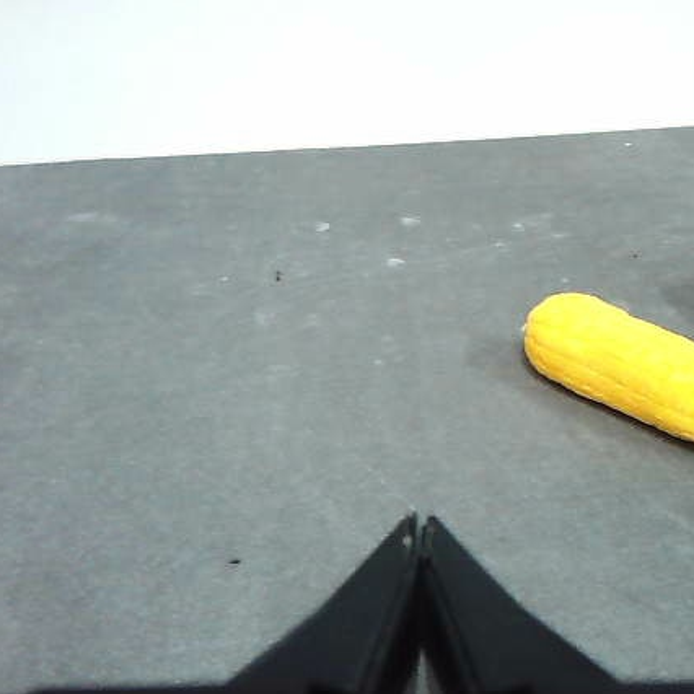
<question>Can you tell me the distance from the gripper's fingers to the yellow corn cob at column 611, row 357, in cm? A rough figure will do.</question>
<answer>22 cm</answer>
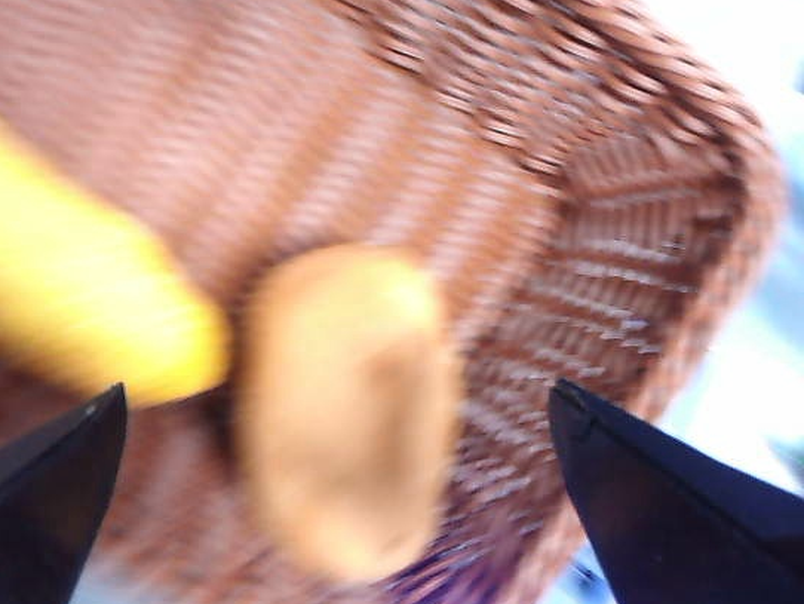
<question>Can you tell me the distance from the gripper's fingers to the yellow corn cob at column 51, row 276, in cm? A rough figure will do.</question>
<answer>10 cm</answer>
